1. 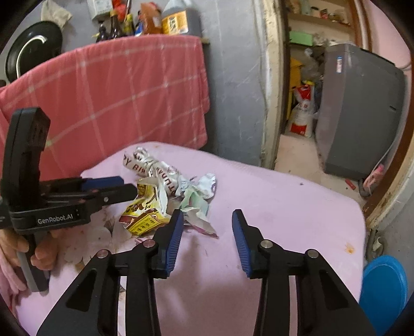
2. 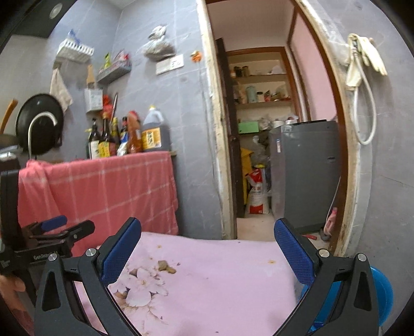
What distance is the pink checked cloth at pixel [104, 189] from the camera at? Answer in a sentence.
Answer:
The depth is 375 mm.
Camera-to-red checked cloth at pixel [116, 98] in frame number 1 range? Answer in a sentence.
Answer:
The camera is 267 mm from the red checked cloth at pixel [116, 98] in frame number 1.
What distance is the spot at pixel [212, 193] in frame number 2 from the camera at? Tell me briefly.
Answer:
Somewhere near 782 mm.
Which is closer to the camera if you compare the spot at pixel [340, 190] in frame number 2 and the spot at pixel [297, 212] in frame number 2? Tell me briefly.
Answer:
the spot at pixel [340, 190] in frame number 2
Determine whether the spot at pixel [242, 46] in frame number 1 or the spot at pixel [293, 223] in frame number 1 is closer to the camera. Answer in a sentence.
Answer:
The spot at pixel [293, 223] in frame number 1 is nearer the lens.
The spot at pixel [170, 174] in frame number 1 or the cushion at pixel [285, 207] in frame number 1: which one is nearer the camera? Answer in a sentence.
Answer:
The cushion at pixel [285, 207] in frame number 1 is nearer the lens.
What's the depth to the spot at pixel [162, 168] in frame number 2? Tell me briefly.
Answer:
658 mm, roughly.
